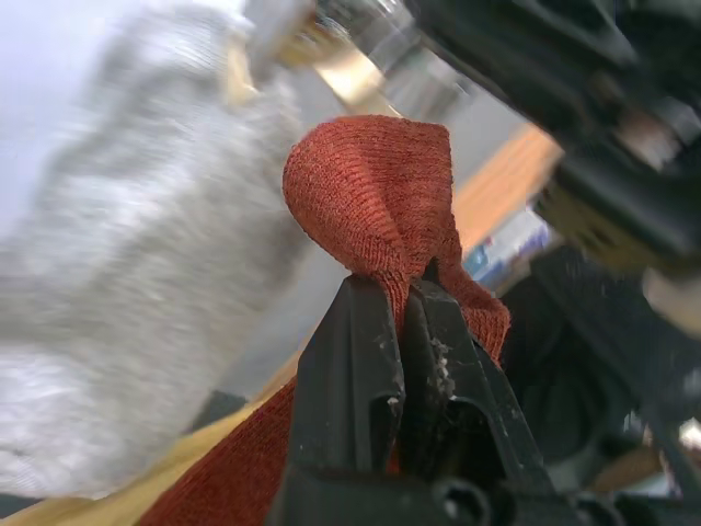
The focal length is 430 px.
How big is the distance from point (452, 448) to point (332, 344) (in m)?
0.02

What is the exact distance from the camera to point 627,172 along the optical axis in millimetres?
87

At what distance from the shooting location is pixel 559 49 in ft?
0.30

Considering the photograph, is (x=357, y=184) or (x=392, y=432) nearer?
(x=392, y=432)

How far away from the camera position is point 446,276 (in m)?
0.10

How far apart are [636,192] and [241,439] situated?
97mm

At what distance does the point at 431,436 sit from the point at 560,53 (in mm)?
82

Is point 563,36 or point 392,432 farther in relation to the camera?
point 563,36

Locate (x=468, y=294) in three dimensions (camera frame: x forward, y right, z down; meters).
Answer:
(0.105, 0.028, 0.007)

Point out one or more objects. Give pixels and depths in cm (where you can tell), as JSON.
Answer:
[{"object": "grey sock", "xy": [131, 274]}, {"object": "rust-red sock", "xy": [378, 198], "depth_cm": 9.6}]

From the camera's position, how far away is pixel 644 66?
3.29 inches

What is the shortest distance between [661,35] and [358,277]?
0.07 m

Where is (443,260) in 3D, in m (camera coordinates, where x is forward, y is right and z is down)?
(0.104, 0.022, -0.001)

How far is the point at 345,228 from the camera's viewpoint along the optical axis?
0.302ft

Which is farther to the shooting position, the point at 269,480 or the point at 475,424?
the point at 269,480

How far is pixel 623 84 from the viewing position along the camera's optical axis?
0.09m

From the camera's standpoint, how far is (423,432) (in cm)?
6.5

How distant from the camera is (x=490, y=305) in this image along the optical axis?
103mm
